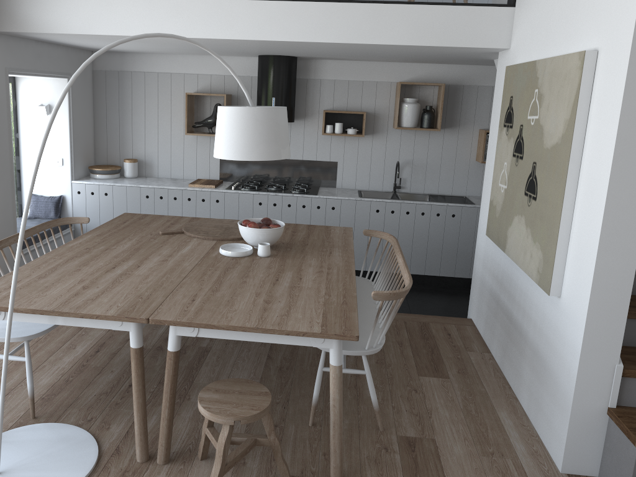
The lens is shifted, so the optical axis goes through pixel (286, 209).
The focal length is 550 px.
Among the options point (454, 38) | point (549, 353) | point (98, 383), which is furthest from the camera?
point (454, 38)

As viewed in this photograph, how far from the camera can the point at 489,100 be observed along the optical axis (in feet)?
19.2

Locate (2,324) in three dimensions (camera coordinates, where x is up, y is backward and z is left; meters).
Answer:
(-0.63, -3.00, 1.55)

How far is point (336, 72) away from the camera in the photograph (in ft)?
19.6

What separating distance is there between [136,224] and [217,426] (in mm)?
1768

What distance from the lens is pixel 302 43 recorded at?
4.28 metres

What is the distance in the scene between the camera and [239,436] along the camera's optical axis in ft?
8.18

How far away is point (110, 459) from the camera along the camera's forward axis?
2638 millimetres

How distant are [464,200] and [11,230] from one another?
4406 mm

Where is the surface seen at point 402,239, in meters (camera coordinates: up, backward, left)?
(-0.31, -5.68, -1.20)

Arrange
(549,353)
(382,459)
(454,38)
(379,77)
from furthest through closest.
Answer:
(379,77), (454,38), (549,353), (382,459)

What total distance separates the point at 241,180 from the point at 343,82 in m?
1.58

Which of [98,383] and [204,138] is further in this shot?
[204,138]

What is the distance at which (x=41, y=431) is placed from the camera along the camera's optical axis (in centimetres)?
280

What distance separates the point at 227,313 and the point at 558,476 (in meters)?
1.79

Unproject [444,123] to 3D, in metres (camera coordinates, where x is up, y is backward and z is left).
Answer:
(0.93, -5.96, -1.71)

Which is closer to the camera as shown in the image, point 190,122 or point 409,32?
point 409,32

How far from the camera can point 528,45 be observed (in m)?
3.57

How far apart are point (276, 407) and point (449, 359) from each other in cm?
138

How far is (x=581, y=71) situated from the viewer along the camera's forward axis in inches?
102

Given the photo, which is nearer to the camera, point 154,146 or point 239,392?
point 239,392

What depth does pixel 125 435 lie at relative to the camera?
283 cm

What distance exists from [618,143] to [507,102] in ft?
4.81
